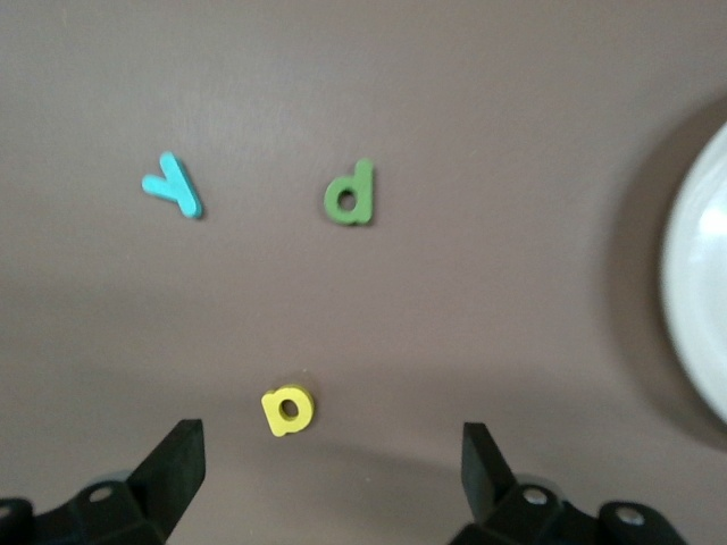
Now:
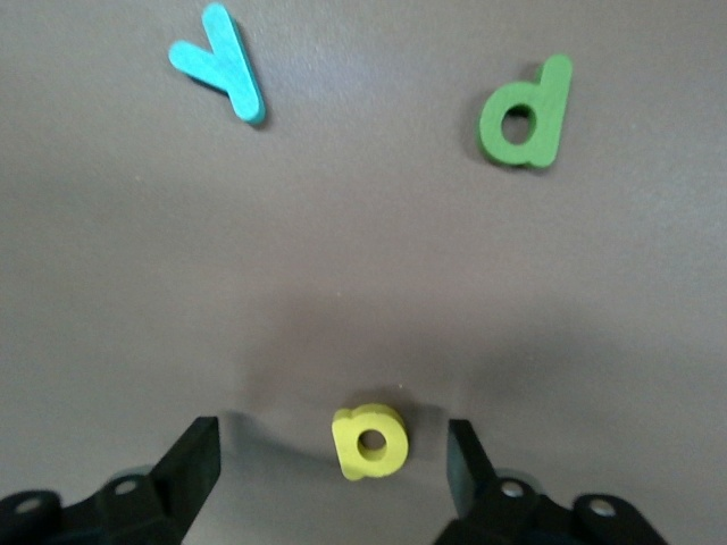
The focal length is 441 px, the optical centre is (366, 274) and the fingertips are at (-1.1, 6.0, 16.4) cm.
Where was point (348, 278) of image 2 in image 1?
[262, 304]
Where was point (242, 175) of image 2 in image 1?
[191, 248]
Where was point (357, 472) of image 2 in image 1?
[281, 430]
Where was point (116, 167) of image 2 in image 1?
[113, 252]
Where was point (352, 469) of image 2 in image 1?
[278, 428]
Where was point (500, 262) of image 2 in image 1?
[349, 283]
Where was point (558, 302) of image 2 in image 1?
[388, 303]
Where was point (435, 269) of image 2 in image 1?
[313, 292]
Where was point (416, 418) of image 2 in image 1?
[318, 391]
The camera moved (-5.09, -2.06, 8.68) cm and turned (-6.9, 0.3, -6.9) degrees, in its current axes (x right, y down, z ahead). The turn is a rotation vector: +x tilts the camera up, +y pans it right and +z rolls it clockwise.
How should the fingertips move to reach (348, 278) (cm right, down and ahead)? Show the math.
Match in image 1: (262, 304)
Lens distortion: small
Corrected for the turn = (262, 304) rotated by (6.9, -0.3, 6.9) degrees = (260, 238)
Disparity in x = 260 - 348 = -88 px
Pixels from centre = 260 - 366 = -106 px
Depth = (focal length * move right - pixels from centre * move ahead) / disparity = (441 * (-5.09) - (-106) * 8.68) / (-88) = (-2244.69 - (-920.08)) / (-88) = -1324.61 / (-88) = 15.1 cm
Right of the camera = (x - centre x) * depth / focal length = (348 - 366) * 15.1 / 441 = -0.6 cm
Down from the camera = (y - centre y) * depth / focal length = (278 - 274) * 15.1 / 441 = 0.1 cm
Offset = (right, down, depth) - fingertips = (-0.6, 0.1, 15.1) - (-1.1, 6.0, 16.4) = (0.5, -5.9, -1.3) cm
Between the fingers? no
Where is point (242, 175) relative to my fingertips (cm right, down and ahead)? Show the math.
Match in image 1: (191, 248)
Lens distortion: small
Corrected for the turn = (191, 248) rotated by (6.9, -0.3, 6.9) degrees = (193, 173)
Disparity in x = 193 - 242 = -49 px
Pixels from centre = 193 - 366 = -173 px
Depth = (focal length * move right - pixels from centre * move ahead) / disparity = (441 * (-5.09) - (-173) * 8.68) / (-49) = (-2244.69 - (-1501.64)) / (-49) = -743.05 / (-49) = 15.2 cm
Right of the camera = (x - centre x) * depth / focal length = (242 - 366) * 15.2 / 441 = -4.3 cm
Down from the camera = (y - centre y) * depth / focal length = (175 - 274) * 15.2 / 441 = -3.4 cm
Offset = (right, down, depth) - fingertips = (-4.3, -3.4, 15.2) - (-1.1, 6.0, 16.4) = (-3.2, -9.4, -1.2) cm
Between the fingers? no
